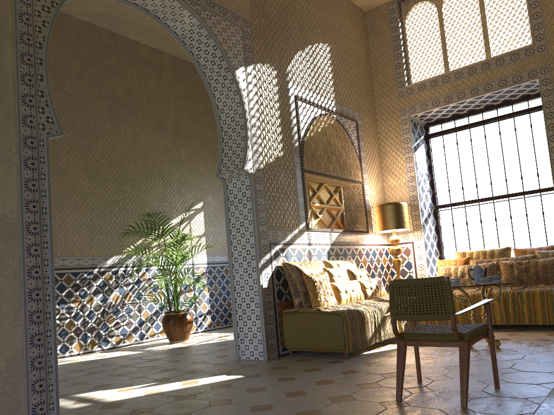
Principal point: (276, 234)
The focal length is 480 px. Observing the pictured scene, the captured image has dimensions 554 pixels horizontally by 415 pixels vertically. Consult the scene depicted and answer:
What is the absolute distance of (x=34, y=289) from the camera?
199 inches

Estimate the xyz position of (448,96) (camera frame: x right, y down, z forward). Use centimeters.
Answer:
(394, -317, 1102)

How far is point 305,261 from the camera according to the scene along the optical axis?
8.97 meters

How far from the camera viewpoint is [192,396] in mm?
5729

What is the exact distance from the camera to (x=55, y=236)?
1050 cm

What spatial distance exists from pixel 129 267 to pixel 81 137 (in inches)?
129

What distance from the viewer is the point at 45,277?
5.18 metres

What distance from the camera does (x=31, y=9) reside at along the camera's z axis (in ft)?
17.8

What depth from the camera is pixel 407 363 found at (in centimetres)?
665

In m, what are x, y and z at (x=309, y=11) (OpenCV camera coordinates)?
(0.70, -4.76, 10.21)

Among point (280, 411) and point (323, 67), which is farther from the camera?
point (323, 67)

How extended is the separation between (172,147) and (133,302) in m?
4.47

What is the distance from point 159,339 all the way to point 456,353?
7.76 meters

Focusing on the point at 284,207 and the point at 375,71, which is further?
the point at 375,71

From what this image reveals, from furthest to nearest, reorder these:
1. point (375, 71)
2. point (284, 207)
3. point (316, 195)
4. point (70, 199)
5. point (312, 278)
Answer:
1. point (375, 71)
2. point (70, 199)
3. point (316, 195)
4. point (284, 207)
5. point (312, 278)

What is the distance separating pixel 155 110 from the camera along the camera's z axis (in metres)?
13.1

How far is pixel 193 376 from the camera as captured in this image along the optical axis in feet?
22.8

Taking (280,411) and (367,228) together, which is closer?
(280,411)

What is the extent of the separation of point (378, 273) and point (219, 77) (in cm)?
577

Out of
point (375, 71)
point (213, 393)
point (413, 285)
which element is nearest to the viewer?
point (413, 285)

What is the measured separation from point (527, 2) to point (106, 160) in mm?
10051

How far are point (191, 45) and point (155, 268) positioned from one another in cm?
625

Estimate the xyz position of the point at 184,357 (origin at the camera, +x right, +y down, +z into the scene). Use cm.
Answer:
(-172, 230, 895)
